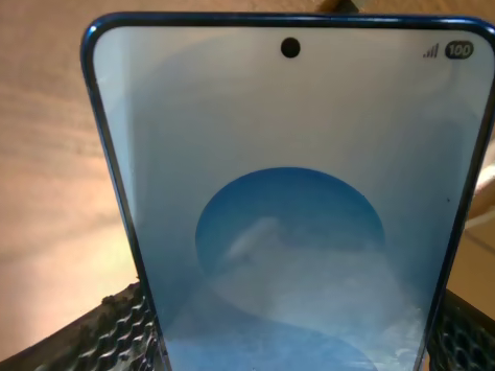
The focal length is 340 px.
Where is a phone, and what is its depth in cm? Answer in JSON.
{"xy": [296, 124], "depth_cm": 6.4}
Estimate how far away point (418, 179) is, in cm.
6.9
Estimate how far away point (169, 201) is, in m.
0.07
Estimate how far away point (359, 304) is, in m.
0.09
